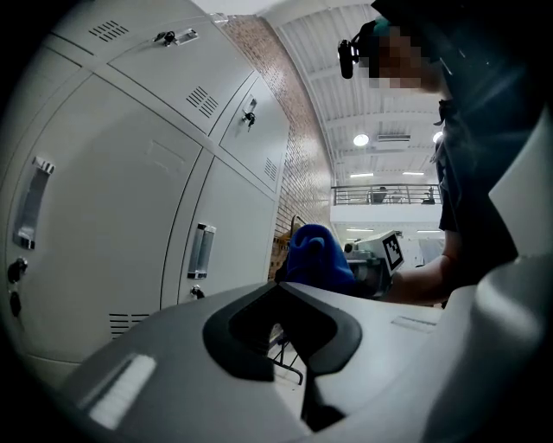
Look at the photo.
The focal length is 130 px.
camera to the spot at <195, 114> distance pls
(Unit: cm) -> About 19.5 cm.
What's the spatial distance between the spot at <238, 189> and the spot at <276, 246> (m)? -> About 1.128 m.
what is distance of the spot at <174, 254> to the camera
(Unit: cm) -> About 17.9 cm.
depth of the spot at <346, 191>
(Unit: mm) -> About 5143 mm.
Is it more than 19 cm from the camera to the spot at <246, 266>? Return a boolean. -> True
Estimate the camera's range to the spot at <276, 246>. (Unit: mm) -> About 1379 mm.
